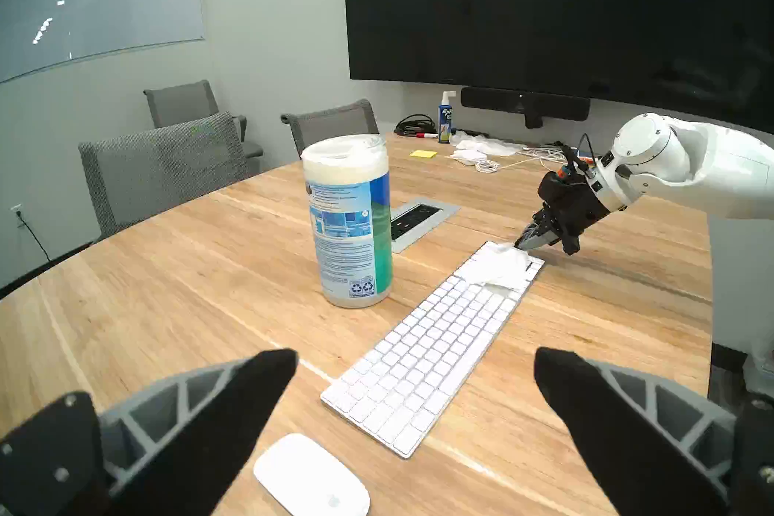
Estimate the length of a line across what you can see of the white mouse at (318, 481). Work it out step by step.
Physical span ≈ 5.7 cm
Endpoints: (289, 512), (338, 460)
Span in pixels = √((338 - 289)² + (512 - 460)²) = 71 px
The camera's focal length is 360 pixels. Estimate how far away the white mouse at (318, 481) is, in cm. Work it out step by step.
Depth = focal length · physical span / span in pixels = 360 · 5.7 / 71 = 28.9 cm
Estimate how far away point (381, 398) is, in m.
0.368
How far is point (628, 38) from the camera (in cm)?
97.3
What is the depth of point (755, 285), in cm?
113.4
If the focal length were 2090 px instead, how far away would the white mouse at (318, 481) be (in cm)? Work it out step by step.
Depth = focal length · physical span / span in pixels = 2090 · 5.7 / 71 = 167.8 cm
